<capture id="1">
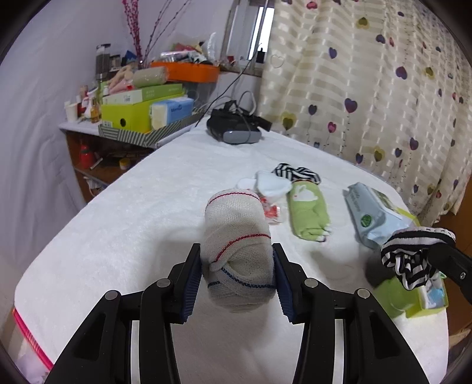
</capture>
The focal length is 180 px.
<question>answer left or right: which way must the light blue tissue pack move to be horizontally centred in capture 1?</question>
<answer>Left.</answer>
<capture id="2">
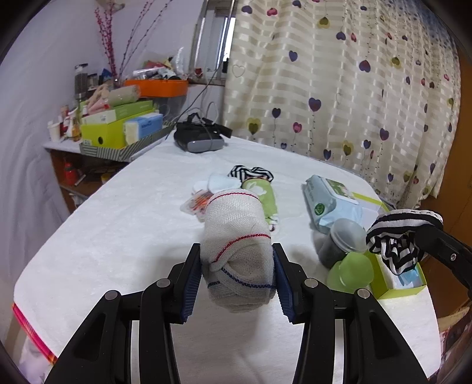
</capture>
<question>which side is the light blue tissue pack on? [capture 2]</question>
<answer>Right.</answer>
